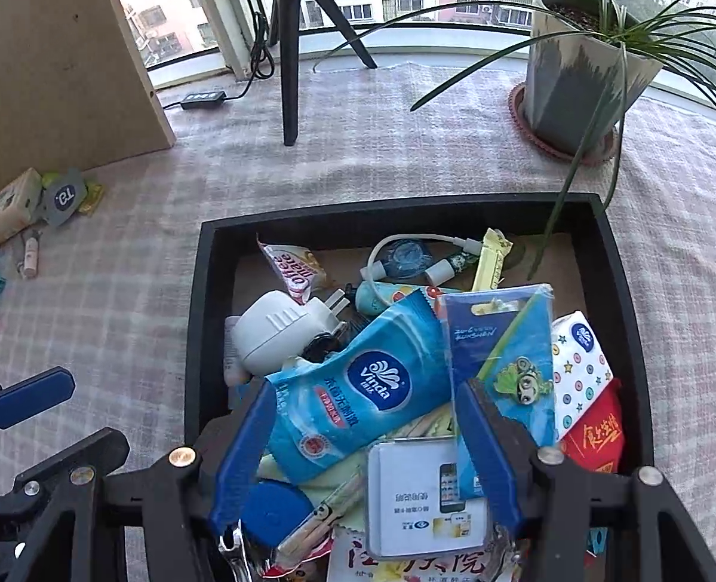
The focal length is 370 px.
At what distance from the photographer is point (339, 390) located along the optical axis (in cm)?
19.7

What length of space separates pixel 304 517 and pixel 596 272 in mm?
271

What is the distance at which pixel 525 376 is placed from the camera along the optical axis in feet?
0.539

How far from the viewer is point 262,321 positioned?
0.227 metres

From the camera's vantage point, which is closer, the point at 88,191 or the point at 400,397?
the point at 400,397

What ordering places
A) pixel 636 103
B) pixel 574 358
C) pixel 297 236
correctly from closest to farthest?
pixel 574 358 < pixel 297 236 < pixel 636 103

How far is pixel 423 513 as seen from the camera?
162 millimetres

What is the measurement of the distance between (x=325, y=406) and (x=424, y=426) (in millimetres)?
58

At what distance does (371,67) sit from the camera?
1.251 feet

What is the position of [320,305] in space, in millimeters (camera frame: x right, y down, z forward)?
(-24, 9, 238)

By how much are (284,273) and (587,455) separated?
0.232 meters

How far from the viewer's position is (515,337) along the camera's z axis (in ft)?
0.553

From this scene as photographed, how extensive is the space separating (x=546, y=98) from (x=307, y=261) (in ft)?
0.852

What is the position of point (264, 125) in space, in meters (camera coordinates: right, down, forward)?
(-0.103, -0.180, 0.365)

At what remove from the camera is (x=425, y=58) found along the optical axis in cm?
38.4

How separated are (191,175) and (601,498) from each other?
1.349ft

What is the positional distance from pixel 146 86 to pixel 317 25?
9.01 inches

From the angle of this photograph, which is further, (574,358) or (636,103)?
(636,103)

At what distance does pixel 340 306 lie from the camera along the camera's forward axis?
254 mm

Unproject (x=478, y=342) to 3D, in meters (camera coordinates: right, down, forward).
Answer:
(0.059, 0.025, 0.171)

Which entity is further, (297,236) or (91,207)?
(91,207)

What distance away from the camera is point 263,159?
347 millimetres

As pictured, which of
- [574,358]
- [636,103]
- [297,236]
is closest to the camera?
[574,358]
